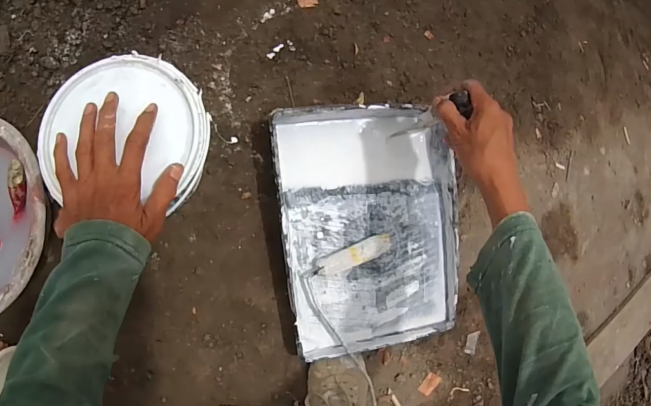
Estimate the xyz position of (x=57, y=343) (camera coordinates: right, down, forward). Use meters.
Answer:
(-0.207, 0.101, 0.241)

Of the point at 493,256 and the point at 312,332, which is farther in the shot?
the point at 312,332

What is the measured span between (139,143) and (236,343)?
0.347 metres

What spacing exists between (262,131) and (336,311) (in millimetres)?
292

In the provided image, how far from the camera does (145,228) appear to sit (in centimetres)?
33.4

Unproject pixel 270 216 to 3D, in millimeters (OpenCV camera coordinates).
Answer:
(-82, 20, 588)

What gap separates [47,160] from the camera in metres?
0.335

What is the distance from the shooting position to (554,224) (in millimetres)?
739

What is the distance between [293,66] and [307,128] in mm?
113

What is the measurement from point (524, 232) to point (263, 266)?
371 mm

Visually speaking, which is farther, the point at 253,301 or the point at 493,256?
the point at 253,301

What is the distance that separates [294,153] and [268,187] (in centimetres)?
6.5

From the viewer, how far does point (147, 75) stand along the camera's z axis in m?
0.372

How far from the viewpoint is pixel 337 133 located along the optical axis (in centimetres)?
60.1

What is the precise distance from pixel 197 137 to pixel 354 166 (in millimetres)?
276

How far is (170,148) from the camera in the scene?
378 mm

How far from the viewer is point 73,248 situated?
30.2 centimetres

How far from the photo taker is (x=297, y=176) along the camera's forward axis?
591 mm

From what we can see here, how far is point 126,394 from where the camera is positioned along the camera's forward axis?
1.685 feet

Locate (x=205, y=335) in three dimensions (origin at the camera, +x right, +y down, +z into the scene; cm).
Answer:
(-17.8, 19.5, 54.9)
